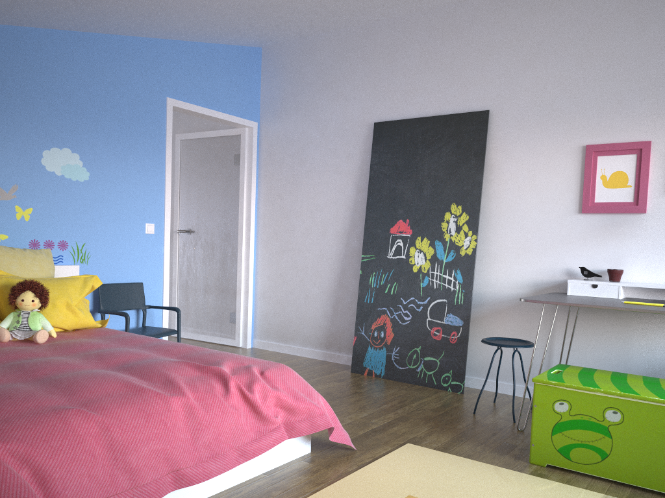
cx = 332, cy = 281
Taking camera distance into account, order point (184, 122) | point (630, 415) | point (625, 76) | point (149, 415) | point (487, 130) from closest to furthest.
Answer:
point (149, 415)
point (630, 415)
point (625, 76)
point (487, 130)
point (184, 122)

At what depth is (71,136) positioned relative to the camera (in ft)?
12.9

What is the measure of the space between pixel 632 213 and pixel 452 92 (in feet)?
5.06

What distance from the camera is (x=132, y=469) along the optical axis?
1.92 metres

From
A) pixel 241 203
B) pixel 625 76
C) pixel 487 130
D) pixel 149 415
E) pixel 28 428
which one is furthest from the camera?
pixel 241 203

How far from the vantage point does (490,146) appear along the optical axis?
162 inches

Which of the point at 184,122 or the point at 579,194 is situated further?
the point at 184,122

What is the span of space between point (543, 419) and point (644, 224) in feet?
5.28

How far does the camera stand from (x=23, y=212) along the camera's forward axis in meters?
3.70

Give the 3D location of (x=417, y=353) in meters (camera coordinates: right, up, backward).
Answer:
(0.63, -0.54, -4.27)

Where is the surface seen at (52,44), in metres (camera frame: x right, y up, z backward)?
(-1.84, 1.56, -3.79)

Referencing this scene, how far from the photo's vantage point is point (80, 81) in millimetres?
3954

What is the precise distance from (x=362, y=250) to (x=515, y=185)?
4.17 ft

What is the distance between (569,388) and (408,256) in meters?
1.93

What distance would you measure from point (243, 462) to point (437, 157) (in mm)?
2830

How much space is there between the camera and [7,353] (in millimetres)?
2574

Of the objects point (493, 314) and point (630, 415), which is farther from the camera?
point (493, 314)

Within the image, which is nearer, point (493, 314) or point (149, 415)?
point (149, 415)

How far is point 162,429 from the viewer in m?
2.05

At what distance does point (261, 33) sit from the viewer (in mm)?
4653

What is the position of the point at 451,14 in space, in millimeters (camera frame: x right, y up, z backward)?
(877, 1972, -4257)

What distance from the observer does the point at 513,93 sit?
4007 mm

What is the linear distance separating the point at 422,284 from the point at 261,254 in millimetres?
1789
